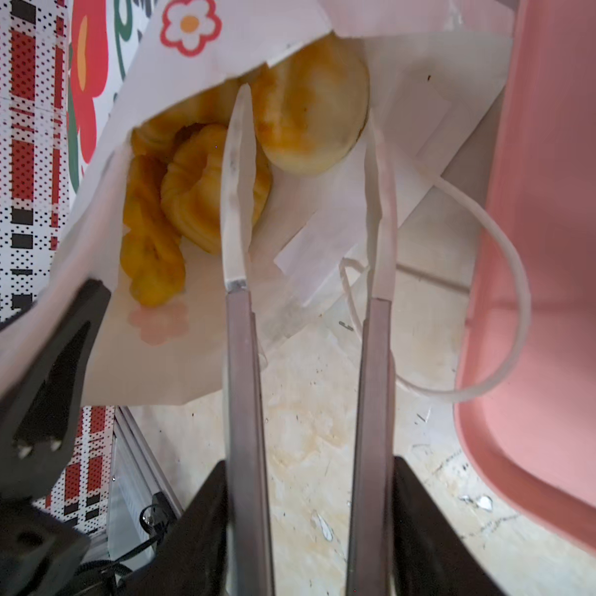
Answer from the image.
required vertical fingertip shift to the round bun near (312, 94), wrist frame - 0.095 m up
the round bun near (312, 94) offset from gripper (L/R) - 0.006 m to the right
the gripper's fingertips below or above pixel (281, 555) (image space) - above
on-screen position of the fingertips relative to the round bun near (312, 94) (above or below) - below
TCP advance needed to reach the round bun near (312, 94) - 0.145 m
